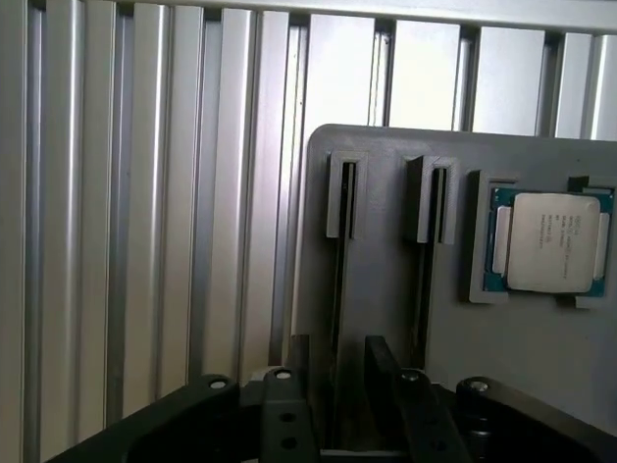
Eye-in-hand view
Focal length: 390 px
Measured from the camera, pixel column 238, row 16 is 178 millimeters away.
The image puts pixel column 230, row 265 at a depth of 184 millimeters.
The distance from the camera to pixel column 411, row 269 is 177 millimeters.
